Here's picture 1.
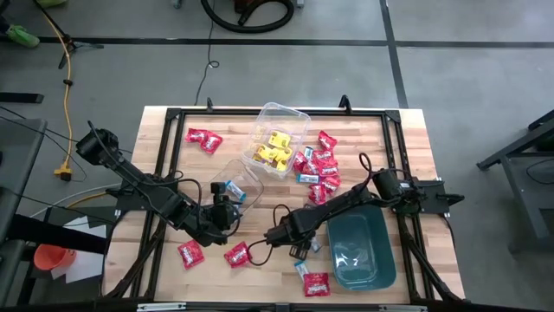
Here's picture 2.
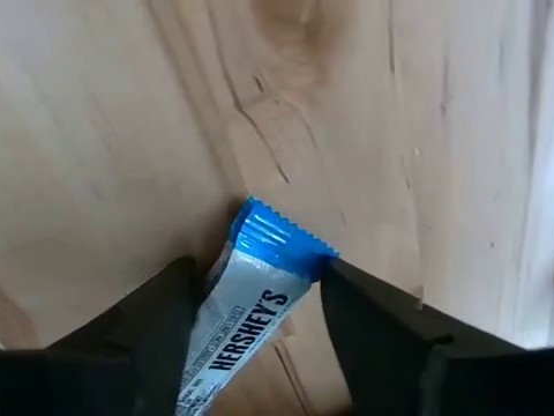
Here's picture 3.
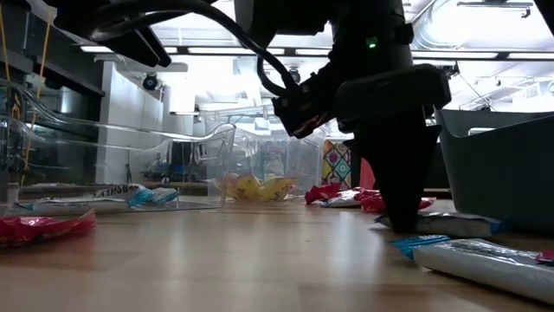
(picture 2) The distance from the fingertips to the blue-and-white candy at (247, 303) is 0.5 inches.
